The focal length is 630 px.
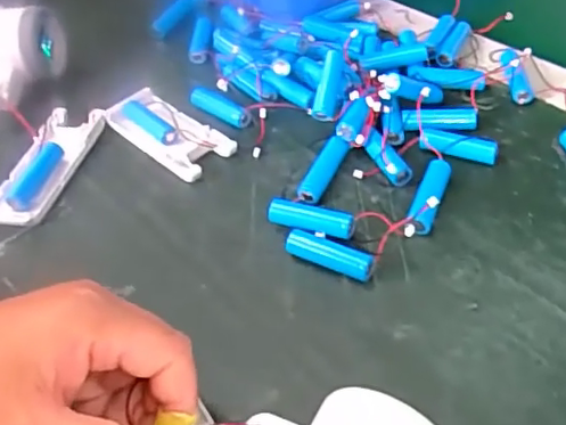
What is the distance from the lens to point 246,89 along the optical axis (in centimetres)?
46.7

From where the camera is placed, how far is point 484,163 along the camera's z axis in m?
0.39

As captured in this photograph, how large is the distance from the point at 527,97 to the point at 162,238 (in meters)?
0.26

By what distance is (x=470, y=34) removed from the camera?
470 mm

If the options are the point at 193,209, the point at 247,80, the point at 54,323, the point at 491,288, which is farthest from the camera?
the point at 247,80

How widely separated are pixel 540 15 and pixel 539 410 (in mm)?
509

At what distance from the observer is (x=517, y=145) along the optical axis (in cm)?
40.2

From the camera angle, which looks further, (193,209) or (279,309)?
(193,209)

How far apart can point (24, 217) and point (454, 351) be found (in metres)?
0.27

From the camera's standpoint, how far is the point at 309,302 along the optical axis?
353 mm

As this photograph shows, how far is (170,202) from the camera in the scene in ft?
1.38

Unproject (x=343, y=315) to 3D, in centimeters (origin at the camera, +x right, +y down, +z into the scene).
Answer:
(3.3, 5.2, 34.5)

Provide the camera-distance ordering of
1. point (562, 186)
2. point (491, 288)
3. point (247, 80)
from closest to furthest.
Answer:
1. point (491, 288)
2. point (562, 186)
3. point (247, 80)

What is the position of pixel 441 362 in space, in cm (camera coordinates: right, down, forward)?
(7.9, 7.2, 32.0)

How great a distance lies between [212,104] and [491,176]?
20.3cm

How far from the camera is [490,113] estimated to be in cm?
42.3

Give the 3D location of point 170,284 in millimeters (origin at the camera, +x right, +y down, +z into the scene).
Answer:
(-61, 38, 382)

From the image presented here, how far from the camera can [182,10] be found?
22.00 inches

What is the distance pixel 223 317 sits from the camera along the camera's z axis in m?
0.36

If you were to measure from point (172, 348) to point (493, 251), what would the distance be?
18.1 cm

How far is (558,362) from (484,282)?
0.182 ft

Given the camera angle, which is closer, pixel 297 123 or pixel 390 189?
pixel 390 189

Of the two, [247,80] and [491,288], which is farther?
[247,80]
